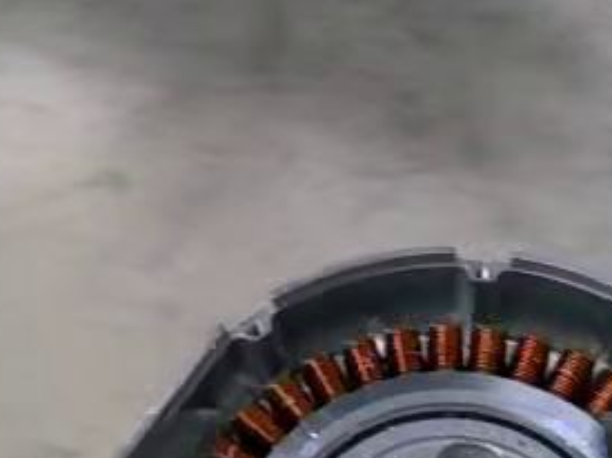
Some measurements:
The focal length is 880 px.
Query: Point (590, 276) — depth? Tell me briefly.
Result: Roughly 11.4 centimeters from the viewpoint.
Query: Given point (301, 343) and point (210, 125), return the one farther from the camera. Tell me briefly.
Result: Point (210, 125), I'd say.
Query: distance camera point (423, 416)
Tell me briefly.
Result: The depth is 10.7 centimeters.
Query: Give me the depth of point (50, 165). Tell me briefly.
Result: It's roughly 18.2 centimeters from the lens.
Query: Compare the depth of point (519, 1) and point (74, 343). Which is farther? Tell me briefly.
Result: That would be point (519, 1).
